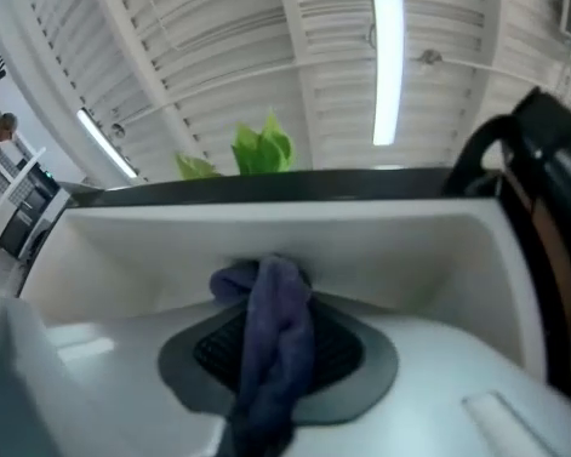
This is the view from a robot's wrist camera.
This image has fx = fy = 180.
Using depth, how far is point [189, 78] from point [120, 195], in m? 2.090 meters
which is nearer, point [313, 176] or point [140, 287] point [313, 176]
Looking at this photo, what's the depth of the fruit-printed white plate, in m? no fruit-printed white plate in view
